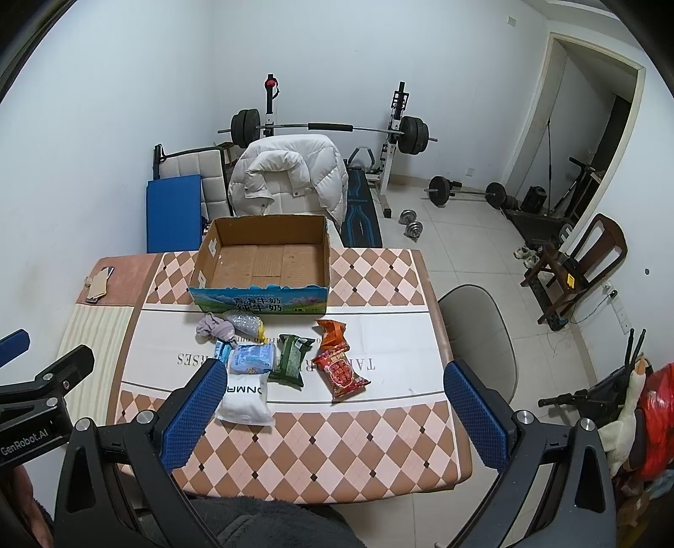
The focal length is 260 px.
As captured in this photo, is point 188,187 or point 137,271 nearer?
point 137,271

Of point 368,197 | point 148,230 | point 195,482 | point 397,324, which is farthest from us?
point 368,197

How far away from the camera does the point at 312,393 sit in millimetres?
531

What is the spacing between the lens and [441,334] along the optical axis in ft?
2.088

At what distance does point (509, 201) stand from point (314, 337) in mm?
2827

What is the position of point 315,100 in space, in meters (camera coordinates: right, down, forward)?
(-0.164, -1.537, 1.755)

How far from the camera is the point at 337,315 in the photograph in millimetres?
659

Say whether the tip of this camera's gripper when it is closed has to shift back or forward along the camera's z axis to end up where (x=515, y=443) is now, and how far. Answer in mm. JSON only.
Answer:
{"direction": "back", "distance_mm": 71}

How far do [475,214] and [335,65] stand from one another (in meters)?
1.931

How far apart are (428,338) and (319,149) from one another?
98.7 cm

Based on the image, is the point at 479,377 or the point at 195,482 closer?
the point at 195,482

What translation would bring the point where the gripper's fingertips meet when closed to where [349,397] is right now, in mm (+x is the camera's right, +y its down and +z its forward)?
(30, 207, 402)

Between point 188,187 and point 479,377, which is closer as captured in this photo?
point 479,377

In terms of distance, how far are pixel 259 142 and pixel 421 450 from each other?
1.327 metres

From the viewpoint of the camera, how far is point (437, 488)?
42.2 centimetres

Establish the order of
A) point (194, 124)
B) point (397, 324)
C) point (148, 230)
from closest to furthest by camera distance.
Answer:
point (397, 324)
point (148, 230)
point (194, 124)

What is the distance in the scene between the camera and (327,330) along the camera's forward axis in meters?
0.602

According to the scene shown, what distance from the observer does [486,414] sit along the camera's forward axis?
0.073m

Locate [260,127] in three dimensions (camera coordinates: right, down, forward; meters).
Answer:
(-0.565, -1.198, 1.653)

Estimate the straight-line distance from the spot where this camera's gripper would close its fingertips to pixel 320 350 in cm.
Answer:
48.1

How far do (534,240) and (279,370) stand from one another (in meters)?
2.680

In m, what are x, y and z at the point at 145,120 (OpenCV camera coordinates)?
(-0.929, -0.810, 0.824)

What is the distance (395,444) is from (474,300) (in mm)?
403

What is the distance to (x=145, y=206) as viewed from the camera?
1005mm

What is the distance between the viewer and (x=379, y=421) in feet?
1.644

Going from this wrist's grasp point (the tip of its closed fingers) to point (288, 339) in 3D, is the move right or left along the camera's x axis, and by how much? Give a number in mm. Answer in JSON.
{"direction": "left", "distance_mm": 103}

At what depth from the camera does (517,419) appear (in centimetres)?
6.5
